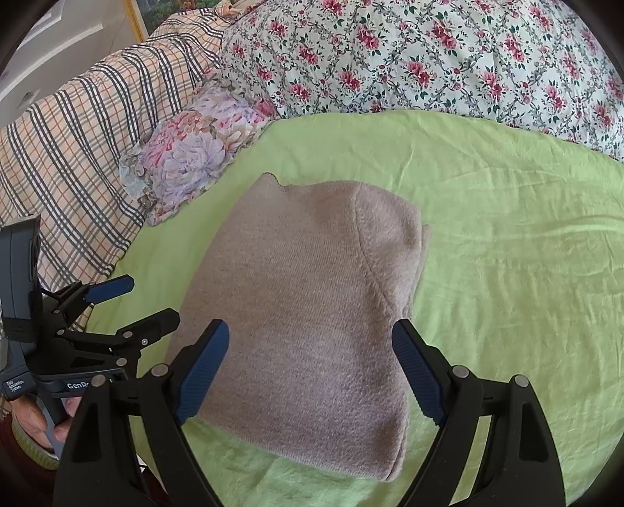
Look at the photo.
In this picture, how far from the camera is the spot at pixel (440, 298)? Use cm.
20.3 centimetres

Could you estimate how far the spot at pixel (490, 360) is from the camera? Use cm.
14.5 centimetres

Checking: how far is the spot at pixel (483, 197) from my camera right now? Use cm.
25.5 centimetres

